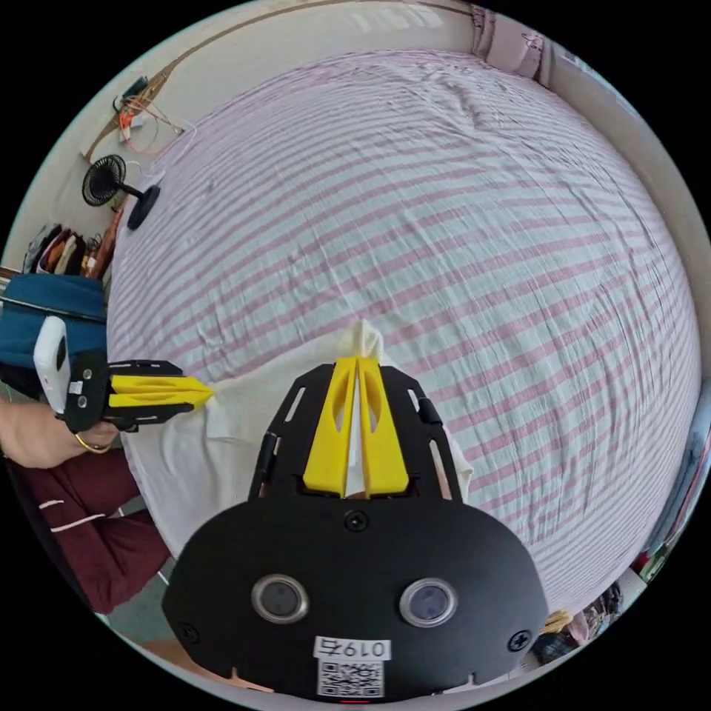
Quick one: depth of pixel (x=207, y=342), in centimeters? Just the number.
24.7

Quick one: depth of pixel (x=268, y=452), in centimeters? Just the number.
6.6

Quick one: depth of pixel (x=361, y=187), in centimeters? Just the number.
21.1

